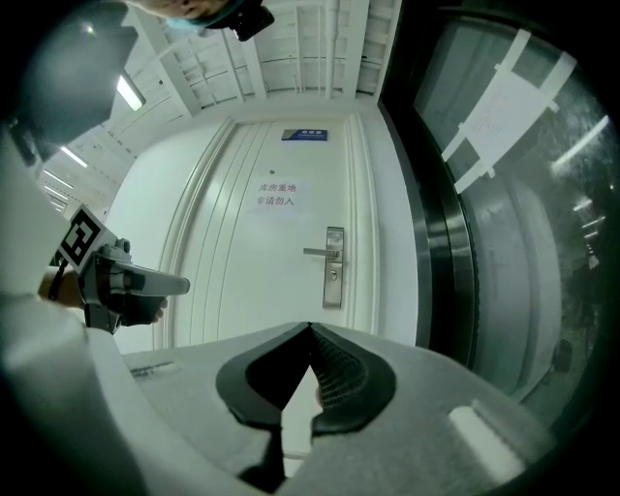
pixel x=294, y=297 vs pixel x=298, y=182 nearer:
Pixel x=294, y=297.
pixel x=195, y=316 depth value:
54 centimeters.
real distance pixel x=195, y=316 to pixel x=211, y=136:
122 centimeters.
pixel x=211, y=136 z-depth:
83 centimeters.
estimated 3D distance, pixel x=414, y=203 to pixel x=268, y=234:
68 centimeters.
